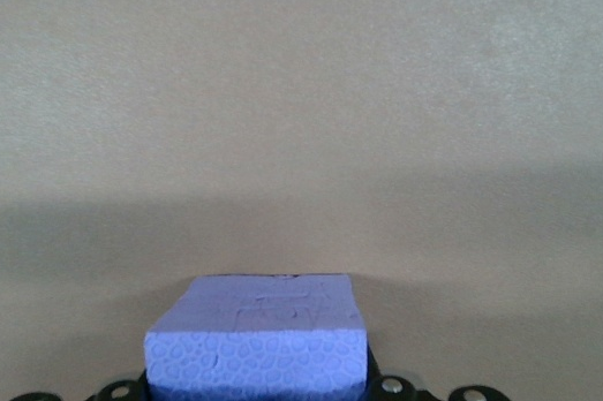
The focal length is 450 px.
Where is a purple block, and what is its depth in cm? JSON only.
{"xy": [257, 357], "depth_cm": 11.6}
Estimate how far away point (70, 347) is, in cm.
17.5
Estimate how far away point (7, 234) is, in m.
0.17
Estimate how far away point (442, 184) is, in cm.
16.6
